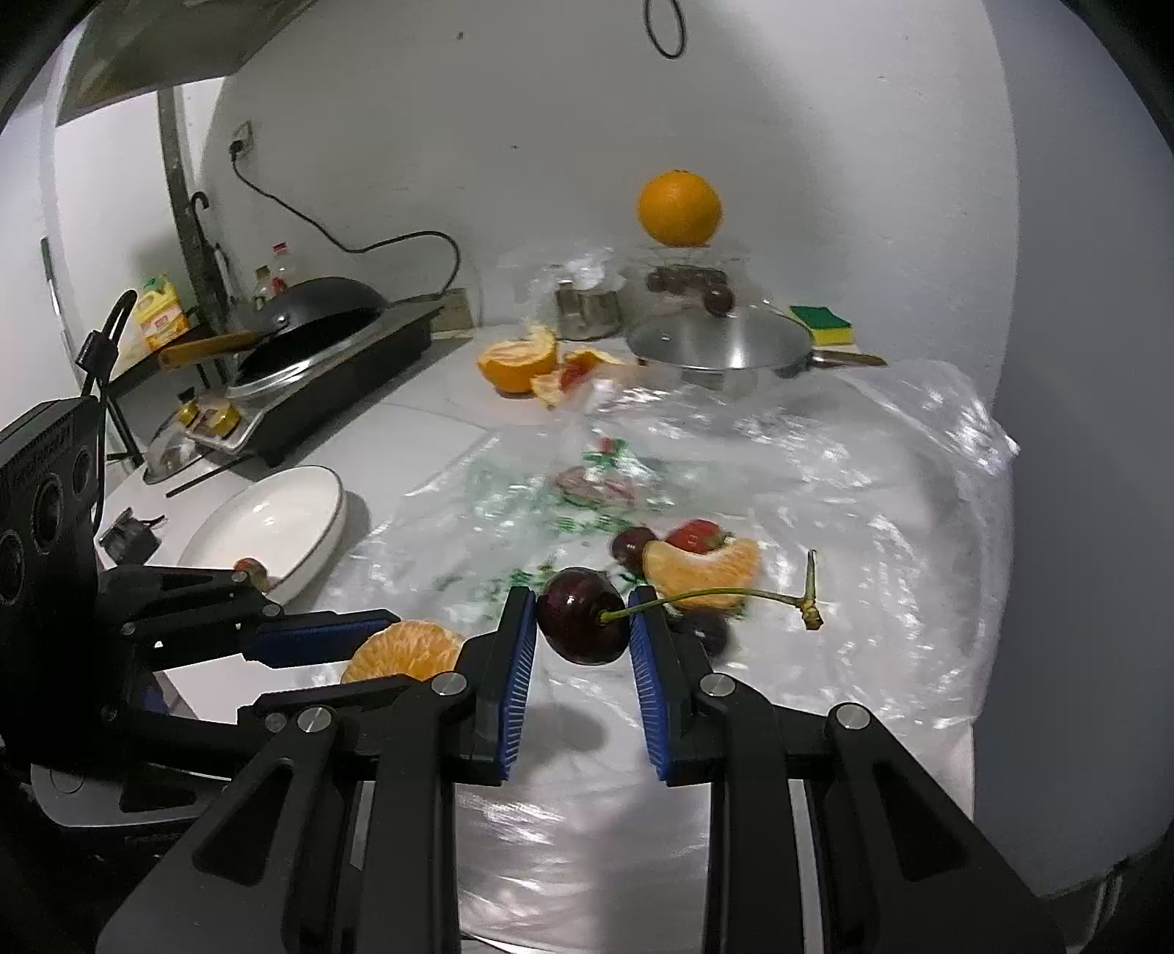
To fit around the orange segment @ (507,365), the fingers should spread 80 mm.
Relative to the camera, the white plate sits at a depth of 347 mm.
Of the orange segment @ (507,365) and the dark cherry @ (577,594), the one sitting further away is the orange segment.
